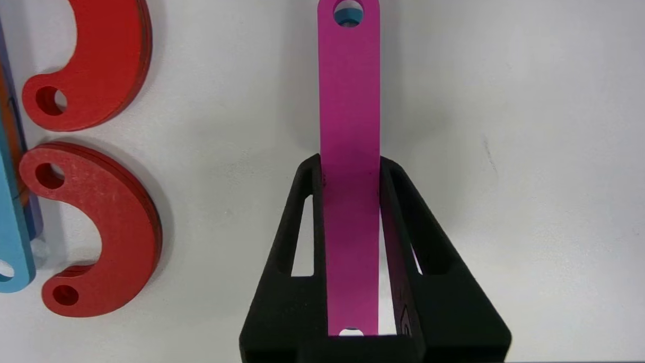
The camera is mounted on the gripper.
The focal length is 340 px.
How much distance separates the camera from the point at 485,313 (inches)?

2.7 in

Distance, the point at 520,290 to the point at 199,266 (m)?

0.142 m

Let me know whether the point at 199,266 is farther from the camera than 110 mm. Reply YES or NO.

YES

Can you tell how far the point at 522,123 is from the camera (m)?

0.130 m

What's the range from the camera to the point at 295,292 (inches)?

2.9 in

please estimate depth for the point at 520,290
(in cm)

15.3 cm

